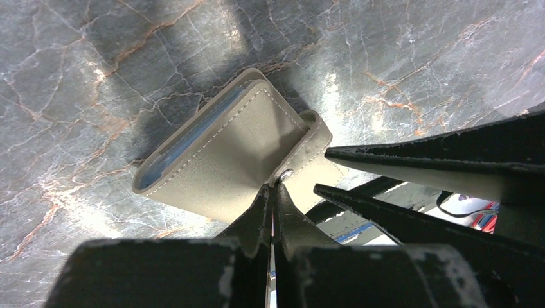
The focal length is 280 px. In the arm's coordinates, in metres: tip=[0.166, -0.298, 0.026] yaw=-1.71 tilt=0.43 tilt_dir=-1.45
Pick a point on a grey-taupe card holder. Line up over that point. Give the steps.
Grey-taupe card holder: pixel (247, 139)
Where the gripper would land: (258, 163)
Offset right in the picture ≈ -0.011 m
Offset up in the picture ≈ 0.039 m
Picture right, in the arm's axes = (cos(yaw), sin(yaw)) = (cos(-1.71), sin(-1.71)) = (-0.139, -0.990)
Picture up, in the arm's axes = (-sin(yaw), cos(yaw)) = (0.990, -0.139)
Move = offset right × picture right + offset up × picture up = -0.011 × (-0.139, -0.990) + 0.039 × (0.990, -0.139) = (0.040, 0.005) m
New position = tip + move = (0.166, -0.298) + (0.040, 0.005) = (0.206, -0.293) m
Length of the move = √(0.040² + 0.005²) = 0.040 m
Already lined up (within 0.02 m)? 0.040 ≥ 0.02, so no
